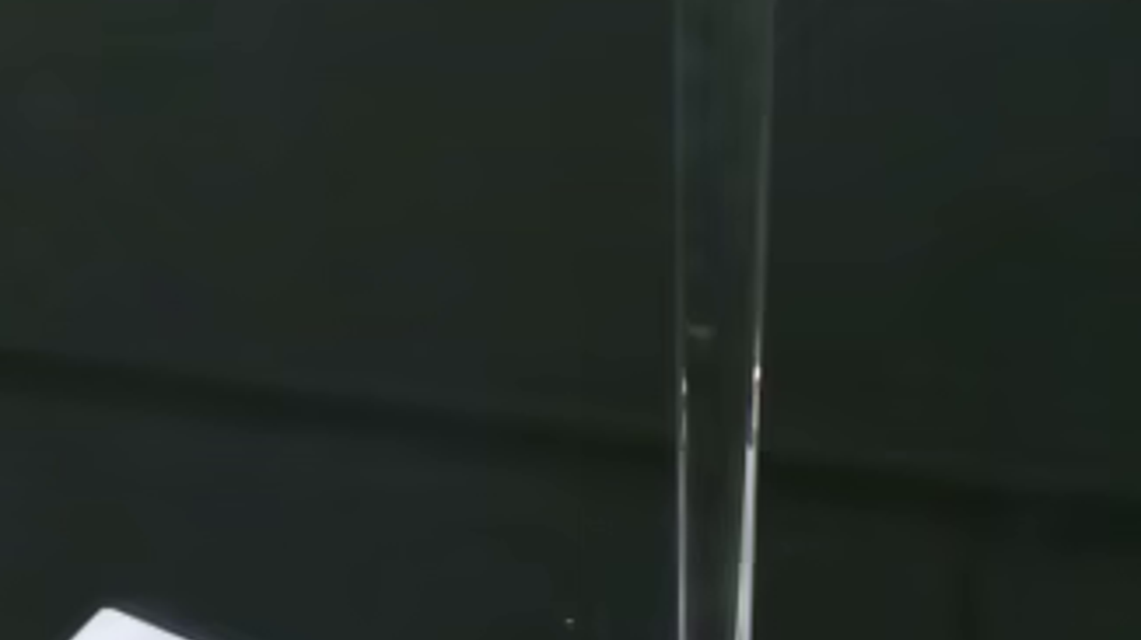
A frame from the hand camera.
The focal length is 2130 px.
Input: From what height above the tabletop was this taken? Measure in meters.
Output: 0.386 metres
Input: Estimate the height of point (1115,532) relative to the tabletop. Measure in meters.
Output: 0.000 metres
